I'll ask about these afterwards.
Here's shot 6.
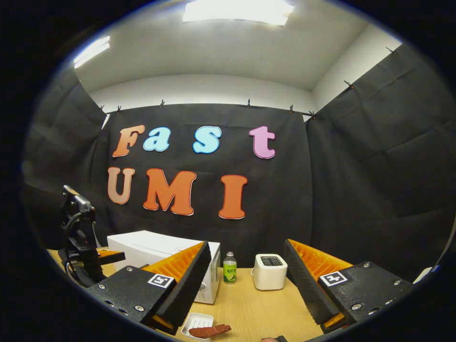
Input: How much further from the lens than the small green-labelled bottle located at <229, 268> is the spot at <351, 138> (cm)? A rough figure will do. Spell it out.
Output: thirteen centimetres
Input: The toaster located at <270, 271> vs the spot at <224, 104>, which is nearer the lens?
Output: the toaster located at <270, 271>
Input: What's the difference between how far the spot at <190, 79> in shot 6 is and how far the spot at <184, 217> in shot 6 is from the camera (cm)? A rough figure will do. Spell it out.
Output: one hundred eight centimetres
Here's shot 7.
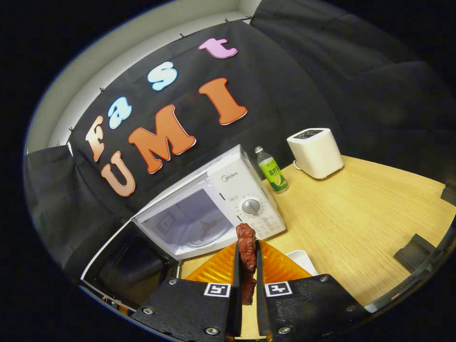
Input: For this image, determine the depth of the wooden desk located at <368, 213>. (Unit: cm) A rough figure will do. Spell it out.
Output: twenty centimetres
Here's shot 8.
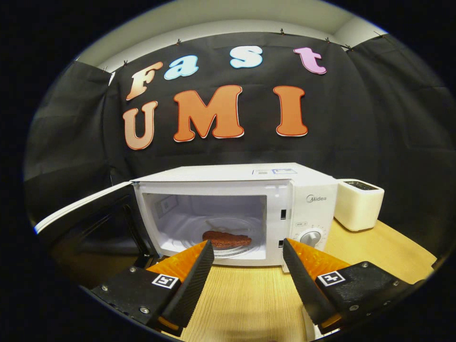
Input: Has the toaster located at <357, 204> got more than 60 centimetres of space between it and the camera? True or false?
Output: false
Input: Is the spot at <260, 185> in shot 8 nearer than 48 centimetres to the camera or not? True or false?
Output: true
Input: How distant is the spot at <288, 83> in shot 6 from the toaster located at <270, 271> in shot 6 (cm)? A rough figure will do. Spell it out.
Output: two hundred seventy-four centimetres
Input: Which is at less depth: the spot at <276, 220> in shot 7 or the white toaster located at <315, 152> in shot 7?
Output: the spot at <276, 220> in shot 7
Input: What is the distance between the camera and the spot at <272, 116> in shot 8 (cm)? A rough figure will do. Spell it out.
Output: sixty-three centimetres
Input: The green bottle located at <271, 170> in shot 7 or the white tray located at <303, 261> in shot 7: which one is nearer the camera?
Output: the white tray
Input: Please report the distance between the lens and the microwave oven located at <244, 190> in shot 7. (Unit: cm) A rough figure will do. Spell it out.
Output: thirty centimetres
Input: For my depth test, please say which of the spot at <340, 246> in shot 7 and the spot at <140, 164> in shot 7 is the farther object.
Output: the spot at <140, 164> in shot 7
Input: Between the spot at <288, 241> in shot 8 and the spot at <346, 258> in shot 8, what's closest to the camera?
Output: the spot at <288, 241> in shot 8
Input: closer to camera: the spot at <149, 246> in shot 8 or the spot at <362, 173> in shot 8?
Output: the spot at <149, 246> in shot 8
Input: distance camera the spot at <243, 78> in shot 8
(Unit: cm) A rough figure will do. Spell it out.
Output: sixty-two centimetres
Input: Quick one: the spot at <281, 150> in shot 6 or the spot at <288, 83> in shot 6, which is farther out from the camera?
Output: the spot at <288, 83> in shot 6
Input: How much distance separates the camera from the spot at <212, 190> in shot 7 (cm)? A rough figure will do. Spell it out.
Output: thirty-three centimetres
